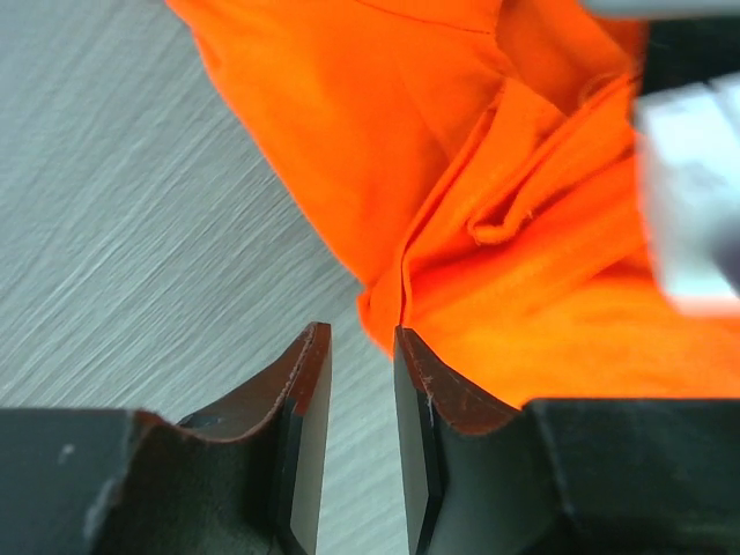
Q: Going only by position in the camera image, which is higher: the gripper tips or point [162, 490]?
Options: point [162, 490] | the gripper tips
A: the gripper tips
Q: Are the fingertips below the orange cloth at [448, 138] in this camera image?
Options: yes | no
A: yes
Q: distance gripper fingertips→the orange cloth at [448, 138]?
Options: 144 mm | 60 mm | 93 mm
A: 93 mm
